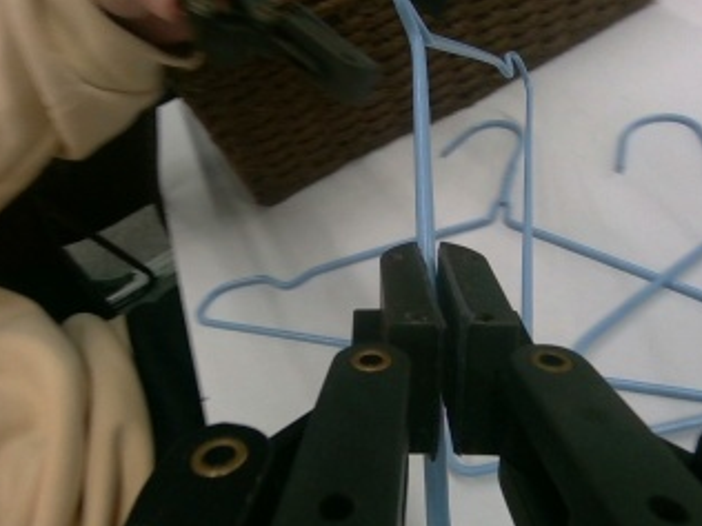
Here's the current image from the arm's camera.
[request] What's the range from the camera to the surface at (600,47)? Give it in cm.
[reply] 37.2cm
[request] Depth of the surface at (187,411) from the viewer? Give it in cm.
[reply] 37.2cm
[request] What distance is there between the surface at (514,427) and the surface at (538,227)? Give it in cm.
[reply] 24.5cm
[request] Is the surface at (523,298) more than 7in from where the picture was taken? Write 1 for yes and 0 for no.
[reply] 1
